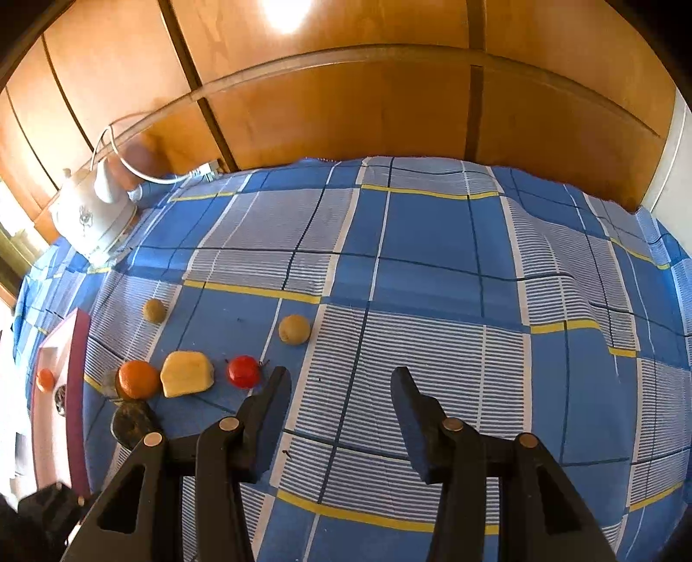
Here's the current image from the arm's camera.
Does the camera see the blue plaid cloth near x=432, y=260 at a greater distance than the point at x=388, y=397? Yes.
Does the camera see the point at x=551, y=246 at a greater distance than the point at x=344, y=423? Yes.
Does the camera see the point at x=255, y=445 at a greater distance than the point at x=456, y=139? No.
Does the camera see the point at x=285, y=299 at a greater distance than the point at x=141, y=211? No.
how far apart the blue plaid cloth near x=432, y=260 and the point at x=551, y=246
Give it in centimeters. Approx. 12.9 centimetres.
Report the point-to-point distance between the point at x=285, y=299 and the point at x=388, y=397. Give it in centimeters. Approx. 12.0 centimetres.
